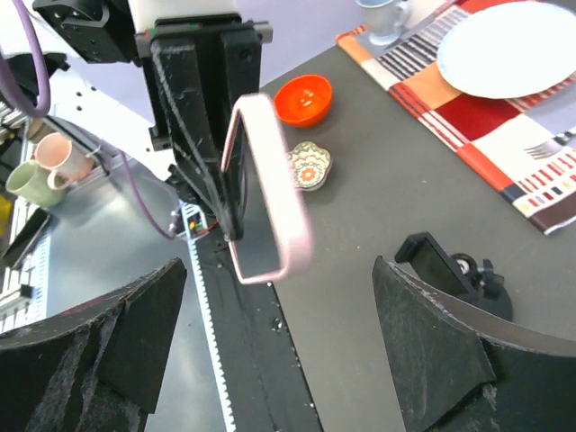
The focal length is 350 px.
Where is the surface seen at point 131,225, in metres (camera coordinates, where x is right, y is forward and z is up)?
(-0.325, 0.732, -0.013)

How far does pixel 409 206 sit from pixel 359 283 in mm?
143

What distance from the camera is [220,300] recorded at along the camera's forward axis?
58.1cm

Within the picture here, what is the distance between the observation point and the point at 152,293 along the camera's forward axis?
0.112 m

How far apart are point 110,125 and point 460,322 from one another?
1.725 feet

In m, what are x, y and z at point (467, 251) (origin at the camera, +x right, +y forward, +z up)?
(0.248, 0.484, -0.045)

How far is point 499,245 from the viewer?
0.473m

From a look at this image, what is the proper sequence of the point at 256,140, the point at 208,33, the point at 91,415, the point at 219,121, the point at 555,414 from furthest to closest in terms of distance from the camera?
the point at 219,121, the point at 208,33, the point at 256,140, the point at 91,415, the point at 555,414

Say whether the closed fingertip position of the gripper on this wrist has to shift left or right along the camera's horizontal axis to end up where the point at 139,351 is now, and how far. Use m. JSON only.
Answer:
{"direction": "left", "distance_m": 0.040}

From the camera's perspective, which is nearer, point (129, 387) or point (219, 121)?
point (129, 387)

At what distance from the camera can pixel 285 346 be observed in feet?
1.681

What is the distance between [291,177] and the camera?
130 mm

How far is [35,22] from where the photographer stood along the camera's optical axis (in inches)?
12.06

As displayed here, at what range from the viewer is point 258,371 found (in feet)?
1.666

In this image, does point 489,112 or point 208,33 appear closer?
point 208,33

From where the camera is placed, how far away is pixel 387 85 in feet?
2.143

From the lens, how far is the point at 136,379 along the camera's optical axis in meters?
0.100

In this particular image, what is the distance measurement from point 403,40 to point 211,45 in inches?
24.61

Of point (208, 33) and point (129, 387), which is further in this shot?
point (208, 33)

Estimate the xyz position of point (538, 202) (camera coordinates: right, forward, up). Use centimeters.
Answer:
(33.9, 47.1, 2.2)

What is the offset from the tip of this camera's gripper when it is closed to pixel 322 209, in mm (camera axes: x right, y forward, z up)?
(62, 447, 37)

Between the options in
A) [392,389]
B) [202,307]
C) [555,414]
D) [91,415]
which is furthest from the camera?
[202,307]

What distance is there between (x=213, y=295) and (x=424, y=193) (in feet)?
1.239

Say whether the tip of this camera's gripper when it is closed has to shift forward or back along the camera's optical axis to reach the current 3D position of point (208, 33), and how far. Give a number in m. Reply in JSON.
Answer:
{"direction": "forward", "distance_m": 0.044}

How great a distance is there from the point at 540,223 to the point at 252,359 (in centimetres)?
43.7

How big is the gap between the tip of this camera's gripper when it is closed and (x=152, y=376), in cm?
6.2

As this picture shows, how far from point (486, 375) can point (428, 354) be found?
0.027 meters
